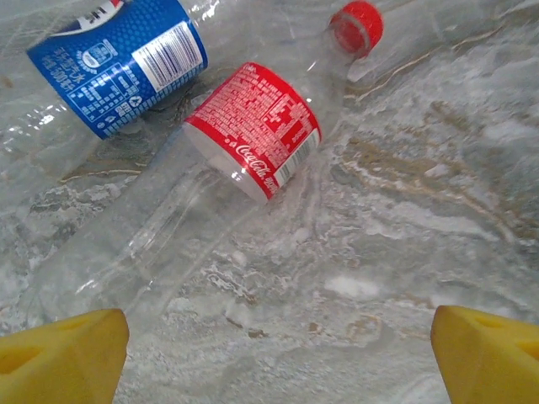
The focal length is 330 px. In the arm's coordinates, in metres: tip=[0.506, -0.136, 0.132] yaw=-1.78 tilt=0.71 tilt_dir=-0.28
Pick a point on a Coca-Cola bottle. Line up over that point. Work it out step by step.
Coca-Cola bottle: pixel (248, 139)
Spot straight below the gripper: (269, 307)
Error right in the picture ≈ -0.012 m
Error up in the picture ≈ 0.078 m
Picture right, in the arm's axes = (cos(yaw), sin(yaw)) = (cos(-1.78), sin(-1.78)) = (-0.208, -0.978)
Picture up, in the arm's axes = (-sin(yaw), cos(yaw)) = (0.978, -0.208)
Move = error right × picture right + error up × picture up = -0.012 × (-0.208, -0.978) + 0.078 × (0.978, -0.208) = (0.079, -0.004) m
Goal = tip + move = (0.506, -0.136) + (0.079, -0.004) = (0.585, -0.140) m
Distance to move = √(0.079² + (-0.004)²) = 0.079 m
Lined up before the move (within 0.02 m)? 0.079 ≥ 0.02, so no
